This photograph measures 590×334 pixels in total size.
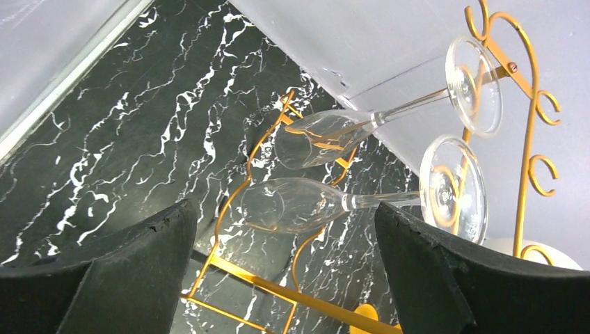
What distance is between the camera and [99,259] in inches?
2.97

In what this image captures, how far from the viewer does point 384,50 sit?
1.596 ft

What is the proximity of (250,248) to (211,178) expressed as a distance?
0.120m

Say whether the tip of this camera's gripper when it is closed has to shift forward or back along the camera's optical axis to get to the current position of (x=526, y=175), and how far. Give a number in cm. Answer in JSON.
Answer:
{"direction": "forward", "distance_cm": 8.2}

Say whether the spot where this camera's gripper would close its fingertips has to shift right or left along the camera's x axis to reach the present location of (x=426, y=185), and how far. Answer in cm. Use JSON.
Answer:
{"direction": "right", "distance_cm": 7.3}

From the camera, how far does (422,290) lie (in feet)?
0.309

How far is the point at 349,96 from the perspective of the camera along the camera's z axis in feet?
1.973

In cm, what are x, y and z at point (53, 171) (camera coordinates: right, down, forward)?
(-26.9, 0.2, 33.9)

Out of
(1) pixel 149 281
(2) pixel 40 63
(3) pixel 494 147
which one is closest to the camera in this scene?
(1) pixel 149 281

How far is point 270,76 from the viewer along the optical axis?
0.519 meters

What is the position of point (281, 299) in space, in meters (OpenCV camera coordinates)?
(-0.013, 0.204, 0.473)

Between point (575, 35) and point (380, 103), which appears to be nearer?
point (575, 35)

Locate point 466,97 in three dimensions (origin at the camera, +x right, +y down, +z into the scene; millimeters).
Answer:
(113, -47, 190)

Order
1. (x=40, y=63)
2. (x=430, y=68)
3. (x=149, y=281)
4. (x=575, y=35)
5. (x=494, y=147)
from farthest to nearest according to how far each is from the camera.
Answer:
1. (x=494, y=147)
2. (x=430, y=68)
3. (x=575, y=35)
4. (x=40, y=63)
5. (x=149, y=281)

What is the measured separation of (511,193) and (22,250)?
33.13 inches

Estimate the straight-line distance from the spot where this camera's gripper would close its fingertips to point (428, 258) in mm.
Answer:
75

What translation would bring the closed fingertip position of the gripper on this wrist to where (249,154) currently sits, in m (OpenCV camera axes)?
(-0.061, -0.043, 0.328)

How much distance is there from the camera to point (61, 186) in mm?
341

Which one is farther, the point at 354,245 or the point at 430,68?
the point at 354,245

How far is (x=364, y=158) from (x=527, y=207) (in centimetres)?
39.7

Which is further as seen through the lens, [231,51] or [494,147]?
[494,147]

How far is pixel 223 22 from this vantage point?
0.483 meters

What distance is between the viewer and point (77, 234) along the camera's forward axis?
1.125 feet

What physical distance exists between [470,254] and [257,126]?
435 millimetres

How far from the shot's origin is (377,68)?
1.710 feet

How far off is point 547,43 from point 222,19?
0.459m

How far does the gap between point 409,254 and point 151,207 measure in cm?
36.1
